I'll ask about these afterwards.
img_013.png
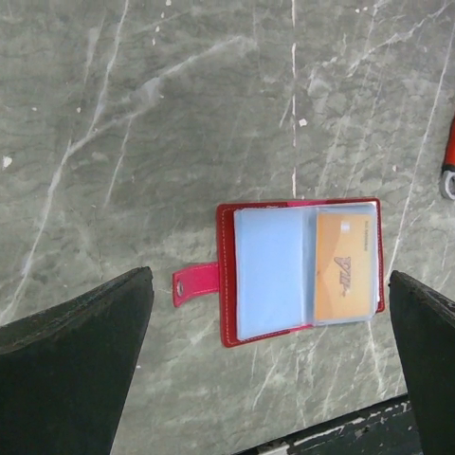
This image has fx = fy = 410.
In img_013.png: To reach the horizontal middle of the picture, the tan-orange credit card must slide left.
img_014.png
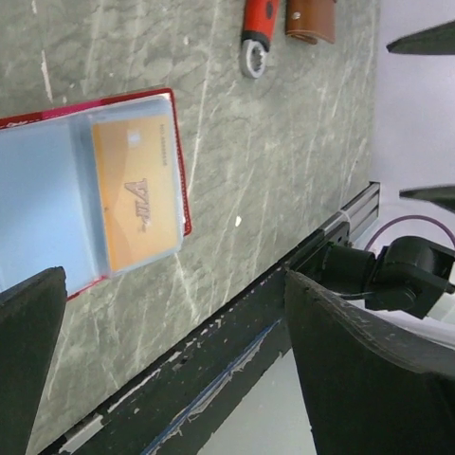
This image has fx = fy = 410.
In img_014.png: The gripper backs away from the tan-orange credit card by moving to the right.
